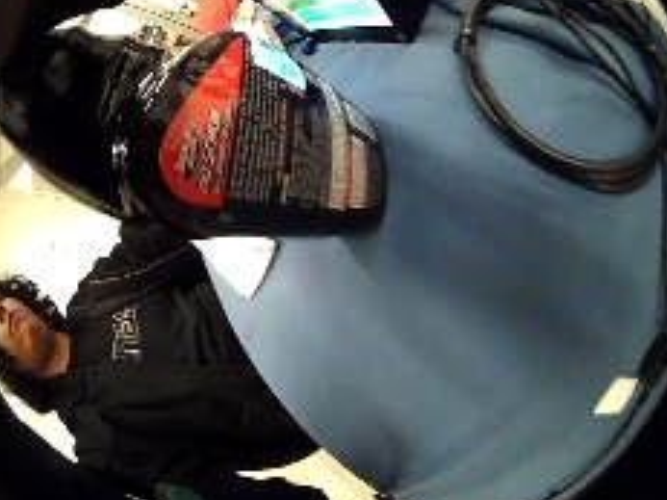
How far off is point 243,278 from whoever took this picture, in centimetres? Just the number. 25.4
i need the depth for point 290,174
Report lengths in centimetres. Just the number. 8.9
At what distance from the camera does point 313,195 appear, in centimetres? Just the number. 10.2
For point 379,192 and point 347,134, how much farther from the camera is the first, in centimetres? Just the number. 3.2
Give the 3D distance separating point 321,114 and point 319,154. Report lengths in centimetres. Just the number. 2.3
